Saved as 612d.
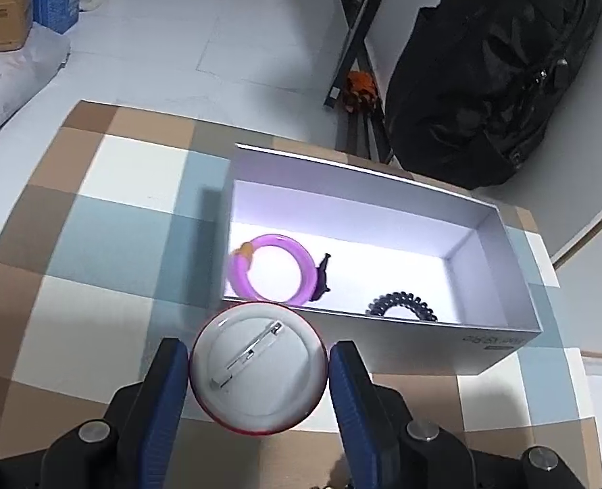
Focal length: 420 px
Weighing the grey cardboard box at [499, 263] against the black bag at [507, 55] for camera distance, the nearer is the grey cardboard box.
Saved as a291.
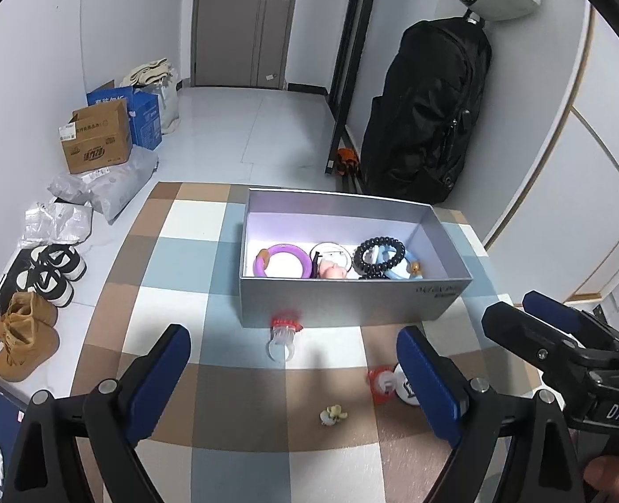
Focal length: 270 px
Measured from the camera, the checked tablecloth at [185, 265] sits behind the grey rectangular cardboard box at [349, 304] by 3.7 cm.
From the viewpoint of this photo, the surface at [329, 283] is 16.8 cm away.
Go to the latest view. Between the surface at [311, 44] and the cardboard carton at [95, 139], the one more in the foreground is the cardboard carton at [95, 139].
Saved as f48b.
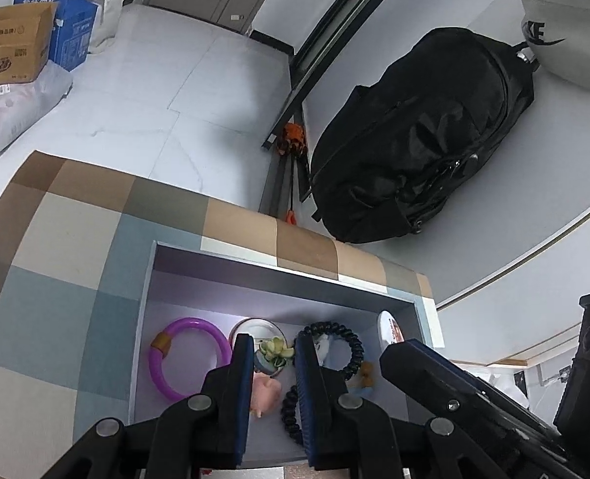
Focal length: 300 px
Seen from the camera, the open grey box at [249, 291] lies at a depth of 16.9 cm.
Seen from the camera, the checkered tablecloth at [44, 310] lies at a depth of 12.3 cm.
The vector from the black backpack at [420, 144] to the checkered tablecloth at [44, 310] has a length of 44.5 cm.
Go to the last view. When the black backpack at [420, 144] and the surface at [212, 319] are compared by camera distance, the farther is the black backpack at [420, 144].
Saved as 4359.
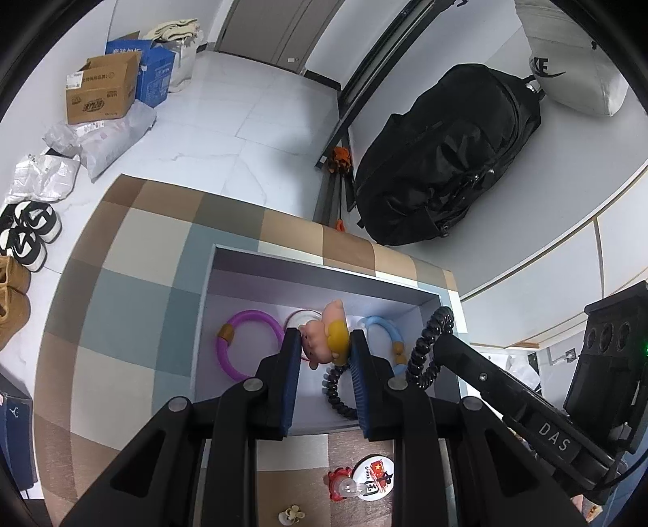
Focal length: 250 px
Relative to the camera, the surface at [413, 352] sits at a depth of 15.2 cm.
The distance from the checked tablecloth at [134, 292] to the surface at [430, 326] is 20.5 cm.
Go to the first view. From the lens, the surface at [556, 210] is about 47.0 cm away.
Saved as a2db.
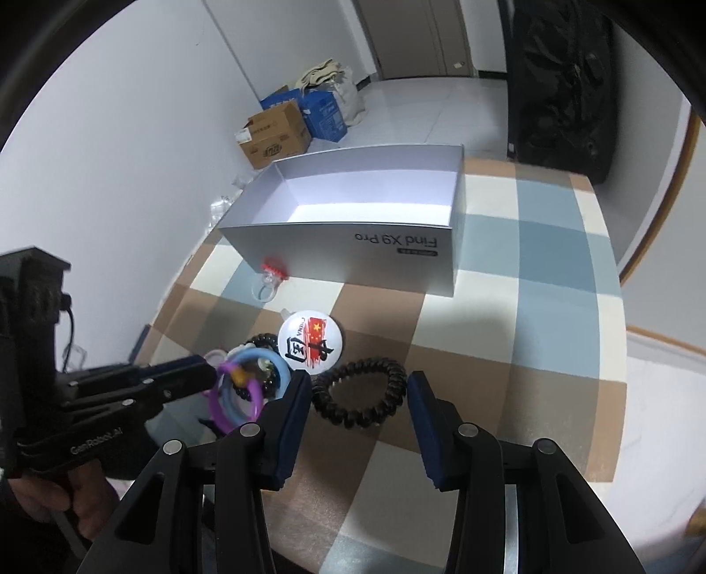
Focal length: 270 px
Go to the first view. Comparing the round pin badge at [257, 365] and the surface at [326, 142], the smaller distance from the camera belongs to the round pin badge at [257, 365].
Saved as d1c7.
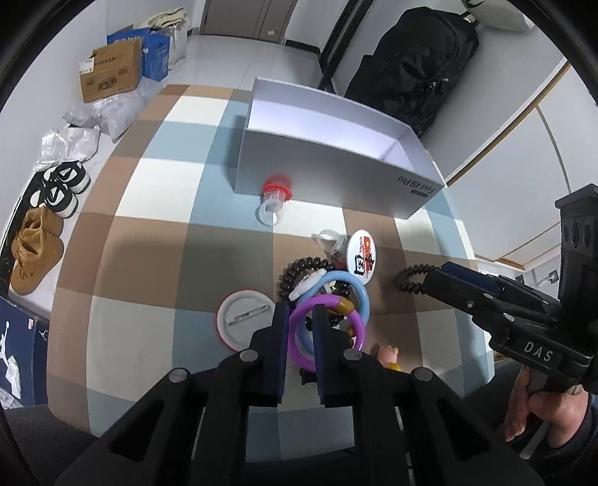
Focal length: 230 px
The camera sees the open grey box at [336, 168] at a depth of 15.9 cm.
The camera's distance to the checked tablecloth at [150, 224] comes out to 14.0 cm.
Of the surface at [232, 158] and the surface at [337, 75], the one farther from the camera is the surface at [337, 75].
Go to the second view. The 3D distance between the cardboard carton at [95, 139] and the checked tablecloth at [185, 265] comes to 89.7 cm.
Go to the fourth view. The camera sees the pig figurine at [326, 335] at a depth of 11.0 cm.
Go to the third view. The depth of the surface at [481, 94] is 30.7 cm.
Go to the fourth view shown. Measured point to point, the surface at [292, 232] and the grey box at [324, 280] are 9.0 cm apart.
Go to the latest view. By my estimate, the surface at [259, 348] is 8.1 cm from the camera.
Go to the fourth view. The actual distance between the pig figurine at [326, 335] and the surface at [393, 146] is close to 47.4 cm.
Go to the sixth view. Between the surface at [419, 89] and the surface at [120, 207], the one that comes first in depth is the surface at [120, 207].
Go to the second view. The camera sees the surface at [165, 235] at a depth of 24.7 cm.
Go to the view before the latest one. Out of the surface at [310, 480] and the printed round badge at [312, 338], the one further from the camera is the printed round badge at [312, 338].
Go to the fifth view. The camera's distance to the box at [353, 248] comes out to 16.4 cm.
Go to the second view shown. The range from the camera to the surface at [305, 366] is 18.9 cm.
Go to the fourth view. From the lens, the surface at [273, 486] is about 12.4 cm away.
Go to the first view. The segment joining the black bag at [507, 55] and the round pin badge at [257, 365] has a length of 46.4 cm.
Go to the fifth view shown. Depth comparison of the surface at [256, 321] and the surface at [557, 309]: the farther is the surface at [256, 321].
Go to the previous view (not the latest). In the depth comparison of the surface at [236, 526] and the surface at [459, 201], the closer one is the surface at [236, 526].
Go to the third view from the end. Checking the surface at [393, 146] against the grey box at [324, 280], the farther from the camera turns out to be the surface at [393, 146].
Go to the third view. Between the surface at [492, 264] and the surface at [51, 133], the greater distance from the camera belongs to the surface at [51, 133].
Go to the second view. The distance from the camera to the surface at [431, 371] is 7.6 cm.
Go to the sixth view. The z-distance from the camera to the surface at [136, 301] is 11.7 cm.
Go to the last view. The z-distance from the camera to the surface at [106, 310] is 10.6 cm.
